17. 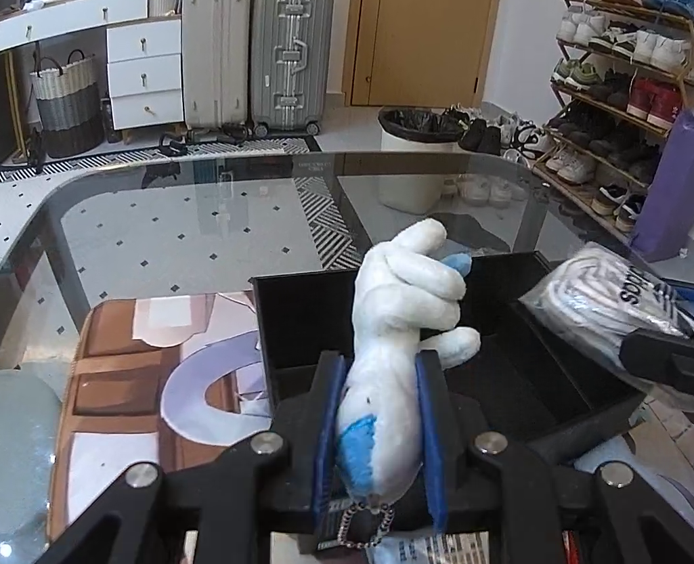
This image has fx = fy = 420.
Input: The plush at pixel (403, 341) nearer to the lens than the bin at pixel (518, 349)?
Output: yes
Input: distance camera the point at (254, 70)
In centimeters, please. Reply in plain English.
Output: By my estimate, the point at (254, 70) is 159.9 cm from the camera.
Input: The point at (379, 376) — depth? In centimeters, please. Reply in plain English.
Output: The point at (379, 376) sits 10.2 cm from the camera.
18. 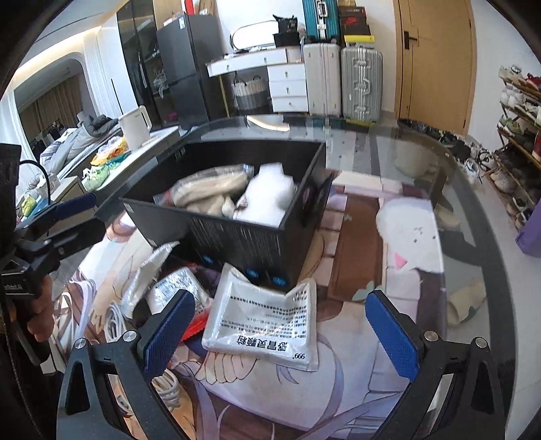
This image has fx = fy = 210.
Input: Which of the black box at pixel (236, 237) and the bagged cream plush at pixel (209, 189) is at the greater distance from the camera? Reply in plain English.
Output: Depth comparison of the black box at pixel (236, 237) and the bagged cream plush at pixel (209, 189): the farther is the bagged cream plush.
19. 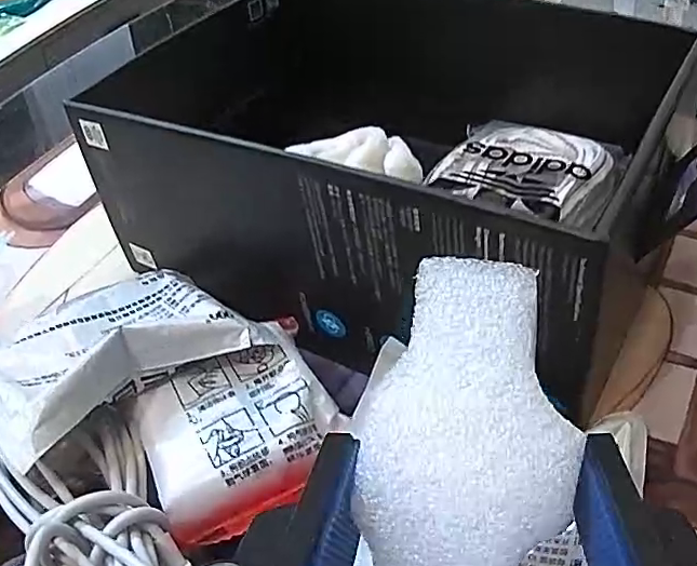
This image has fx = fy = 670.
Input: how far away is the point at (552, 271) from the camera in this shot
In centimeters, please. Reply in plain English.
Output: The point at (552, 271) has a depth from the camera of 12.6 cm.
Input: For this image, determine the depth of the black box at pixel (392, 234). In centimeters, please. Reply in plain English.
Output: The black box at pixel (392, 234) lies at roughly 14.6 cm from the camera.
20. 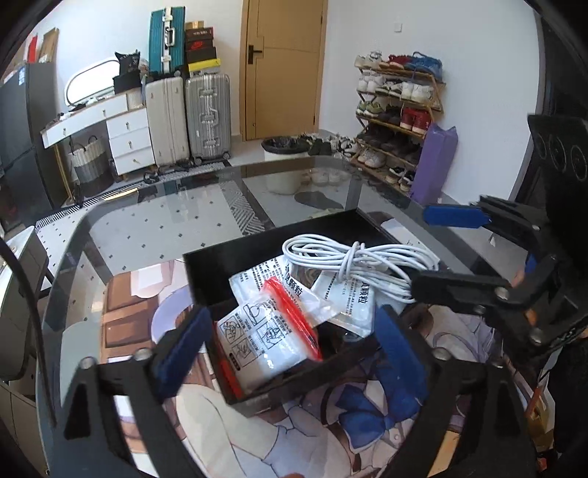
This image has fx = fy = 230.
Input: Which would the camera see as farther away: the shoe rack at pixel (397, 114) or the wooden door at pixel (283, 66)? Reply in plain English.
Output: Of the two, the shoe rack at pixel (397, 114) and the wooden door at pixel (283, 66), the farther is the wooden door.
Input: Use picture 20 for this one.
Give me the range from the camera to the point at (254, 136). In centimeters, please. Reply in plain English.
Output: The distance from the camera to the point at (254, 136) comes out to 218.3 cm.
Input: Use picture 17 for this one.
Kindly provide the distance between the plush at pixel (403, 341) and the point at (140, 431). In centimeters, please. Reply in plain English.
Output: The vector from the plush at pixel (403, 341) to the point at (140, 431) has a length of 17.4 cm.
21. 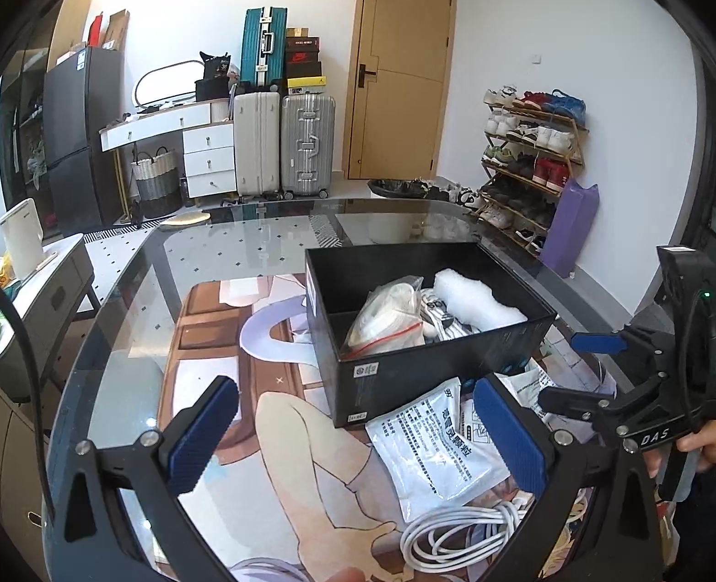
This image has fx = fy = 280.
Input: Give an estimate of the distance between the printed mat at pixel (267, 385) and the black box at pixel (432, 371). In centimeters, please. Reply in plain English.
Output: The actual distance between the printed mat at pixel (267, 385) and the black box at pixel (432, 371) is close to 12.1 cm.
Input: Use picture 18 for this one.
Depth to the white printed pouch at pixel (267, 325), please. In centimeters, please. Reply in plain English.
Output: Seen from the camera, the white printed pouch at pixel (267, 325) lies at a depth of 13.7 cm.
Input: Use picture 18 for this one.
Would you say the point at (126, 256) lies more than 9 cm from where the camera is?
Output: yes
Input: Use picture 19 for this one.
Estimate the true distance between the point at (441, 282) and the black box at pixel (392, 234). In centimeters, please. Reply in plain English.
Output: The actual distance between the point at (441, 282) and the black box at pixel (392, 234) is close to 2.3 cm.
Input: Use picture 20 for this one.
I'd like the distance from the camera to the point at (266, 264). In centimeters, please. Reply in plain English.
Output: Seen from the camera, the point at (266, 264) lies at a depth of 18.8 cm.
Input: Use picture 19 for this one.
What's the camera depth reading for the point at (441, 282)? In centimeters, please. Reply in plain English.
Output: The camera is separated from the point at (441, 282) by 12.7 cm.
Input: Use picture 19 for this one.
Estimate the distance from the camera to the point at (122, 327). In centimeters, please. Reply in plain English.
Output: From the lens, the point at (122, 327) is about 16.6 cm away.
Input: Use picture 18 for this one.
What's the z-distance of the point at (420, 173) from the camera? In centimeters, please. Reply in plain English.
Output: The camera is separated from the point at (420, 173) by 27.2 cm.
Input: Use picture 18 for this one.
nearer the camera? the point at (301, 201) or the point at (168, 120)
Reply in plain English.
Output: Between the point at (301, 201) and the point at (168, 120), the one closer to the camera is the point at (301, 201).
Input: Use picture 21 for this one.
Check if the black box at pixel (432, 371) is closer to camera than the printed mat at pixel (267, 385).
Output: yes
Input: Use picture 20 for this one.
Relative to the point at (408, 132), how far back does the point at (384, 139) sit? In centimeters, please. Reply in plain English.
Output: The offset in depth of the point at (384, 139) relative to the point at (408, 132) is 25.8 cm.
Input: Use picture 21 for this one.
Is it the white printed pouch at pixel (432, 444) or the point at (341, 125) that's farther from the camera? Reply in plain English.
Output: Of the white printed pouch at pixel (432, 444) and the point at (341, 125), the more remote from the camera is the point at (341, 125).
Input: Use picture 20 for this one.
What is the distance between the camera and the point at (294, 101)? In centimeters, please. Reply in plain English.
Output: From where the picture was taken, the point at (294, 101) is about 208.7 cm away.
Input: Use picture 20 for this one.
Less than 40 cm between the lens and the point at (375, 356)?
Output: yes
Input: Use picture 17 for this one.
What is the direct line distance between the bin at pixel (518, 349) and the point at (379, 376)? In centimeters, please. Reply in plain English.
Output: A straight line from the bin at pixel (518, 349) to the point at (379, 376) would be 18.1 cm long.
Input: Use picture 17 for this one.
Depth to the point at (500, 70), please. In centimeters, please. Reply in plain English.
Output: The depth of the point at (500, 70) is 217.3 cm.
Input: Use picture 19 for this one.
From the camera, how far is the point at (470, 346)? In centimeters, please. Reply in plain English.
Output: The point at (470, 346) appears at a camera distance of 11.5 cm.
